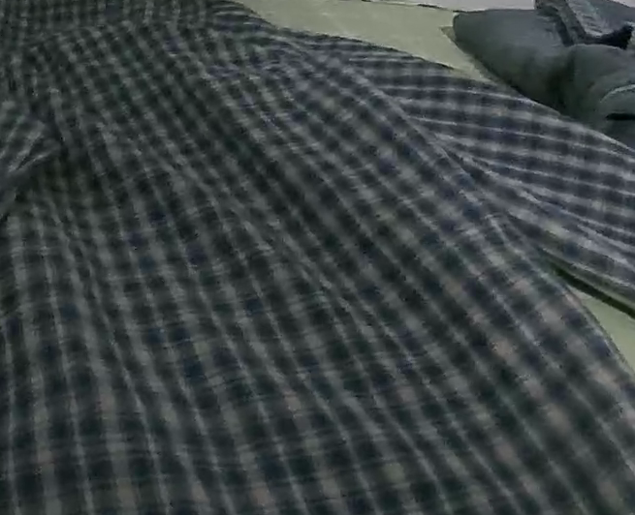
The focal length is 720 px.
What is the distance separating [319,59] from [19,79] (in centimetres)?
12.8

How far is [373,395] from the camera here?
19.3 centimetres

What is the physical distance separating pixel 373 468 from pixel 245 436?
0.032 m

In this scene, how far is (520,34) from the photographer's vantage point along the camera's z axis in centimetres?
42.7

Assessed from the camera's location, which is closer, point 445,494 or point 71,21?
point 445,494

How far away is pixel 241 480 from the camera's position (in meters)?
0.163

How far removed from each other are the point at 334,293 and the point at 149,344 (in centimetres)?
6.0

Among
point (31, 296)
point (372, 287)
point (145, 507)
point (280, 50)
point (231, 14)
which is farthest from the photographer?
point (231, 14)

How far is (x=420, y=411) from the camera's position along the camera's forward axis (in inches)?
7.48

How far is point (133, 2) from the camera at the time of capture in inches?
16.53

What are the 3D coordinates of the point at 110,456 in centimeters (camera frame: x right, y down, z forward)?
(-4.6, 4.4, 15.3)

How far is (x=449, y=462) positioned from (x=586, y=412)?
4.0 cm

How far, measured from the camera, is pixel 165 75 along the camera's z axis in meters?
0.293

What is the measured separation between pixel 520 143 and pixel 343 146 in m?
0.086

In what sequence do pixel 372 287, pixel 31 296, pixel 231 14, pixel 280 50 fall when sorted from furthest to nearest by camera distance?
pixel 231 14 > pixel 280 50 > pixel 372 287 > pixel 31 296

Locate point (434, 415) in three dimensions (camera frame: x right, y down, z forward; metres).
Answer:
(0.032, 0.041, 0.190)

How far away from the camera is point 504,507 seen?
0.546 ft

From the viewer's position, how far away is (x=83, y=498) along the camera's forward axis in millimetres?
144

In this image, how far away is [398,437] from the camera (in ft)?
0.588

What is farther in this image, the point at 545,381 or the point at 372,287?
the point at 372,287

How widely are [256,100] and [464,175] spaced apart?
0.089 metres

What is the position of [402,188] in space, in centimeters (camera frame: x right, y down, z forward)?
(2.9, -2.4, 24.7)

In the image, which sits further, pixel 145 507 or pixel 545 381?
pixel 545 381
